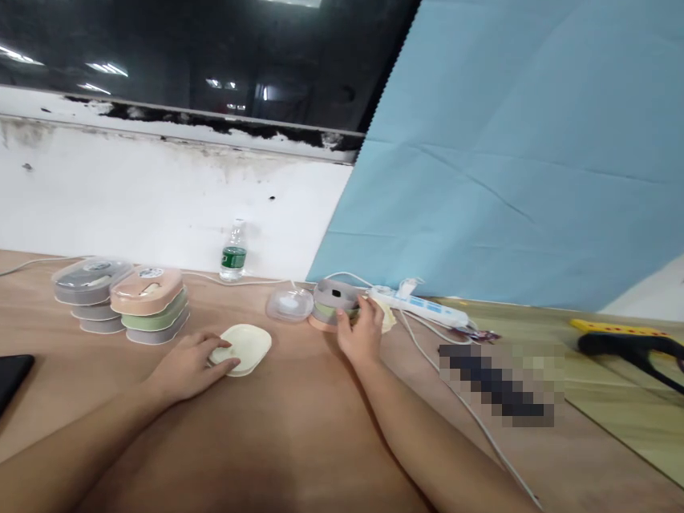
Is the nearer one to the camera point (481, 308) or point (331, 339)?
point (331, 339)

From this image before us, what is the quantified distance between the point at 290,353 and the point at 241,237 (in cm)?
37.8

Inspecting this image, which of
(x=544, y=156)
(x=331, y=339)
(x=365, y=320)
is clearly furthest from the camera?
(x=544, y=156)

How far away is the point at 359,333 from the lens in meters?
0.473

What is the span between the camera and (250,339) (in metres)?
0.430

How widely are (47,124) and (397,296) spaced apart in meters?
0.988

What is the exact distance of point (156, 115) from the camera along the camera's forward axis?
0.468m

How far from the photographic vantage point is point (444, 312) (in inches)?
30.79

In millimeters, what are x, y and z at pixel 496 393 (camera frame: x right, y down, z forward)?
(260, 329, 566)

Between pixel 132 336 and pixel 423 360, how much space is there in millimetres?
565

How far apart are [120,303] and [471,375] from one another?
665 mm

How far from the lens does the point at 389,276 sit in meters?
0.850

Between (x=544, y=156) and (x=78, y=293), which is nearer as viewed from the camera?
(x=78, y=293)

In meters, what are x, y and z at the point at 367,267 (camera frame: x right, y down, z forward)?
(0.064, 0.044, 0.808)

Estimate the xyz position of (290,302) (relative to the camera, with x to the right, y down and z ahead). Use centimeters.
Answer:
(-11.5, 14.1, 58.1)

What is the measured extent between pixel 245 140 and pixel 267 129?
0.055 metres

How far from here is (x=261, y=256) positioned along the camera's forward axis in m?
0.686

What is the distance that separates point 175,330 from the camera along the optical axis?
395mm

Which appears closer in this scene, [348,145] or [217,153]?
[217,153]

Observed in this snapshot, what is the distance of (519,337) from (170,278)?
0.828 meters

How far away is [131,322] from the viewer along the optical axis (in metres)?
0.333

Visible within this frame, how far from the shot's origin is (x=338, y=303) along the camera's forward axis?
0.525m

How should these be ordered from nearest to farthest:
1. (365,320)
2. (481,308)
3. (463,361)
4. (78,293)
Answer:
(78,293)
(365,320)
(463,361)
(481,308)
